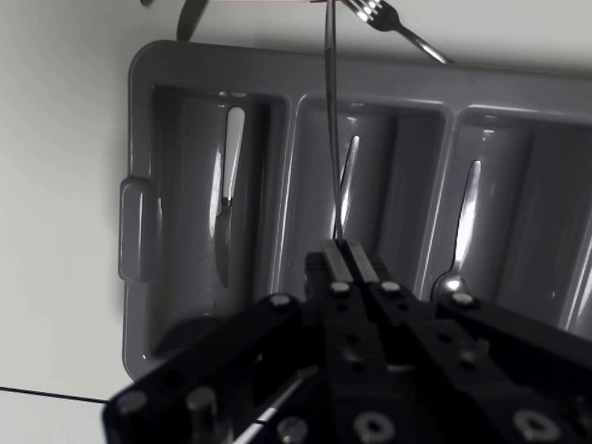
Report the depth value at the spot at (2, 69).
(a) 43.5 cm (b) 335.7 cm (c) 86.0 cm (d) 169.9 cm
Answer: a
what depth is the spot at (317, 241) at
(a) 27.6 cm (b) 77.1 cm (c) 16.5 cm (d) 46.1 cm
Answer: d
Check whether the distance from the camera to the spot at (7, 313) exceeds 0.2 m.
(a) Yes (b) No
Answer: a
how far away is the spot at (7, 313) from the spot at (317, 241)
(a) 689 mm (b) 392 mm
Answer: b
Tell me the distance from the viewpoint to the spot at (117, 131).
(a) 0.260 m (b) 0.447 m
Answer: b
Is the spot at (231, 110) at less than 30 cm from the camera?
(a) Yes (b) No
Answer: b
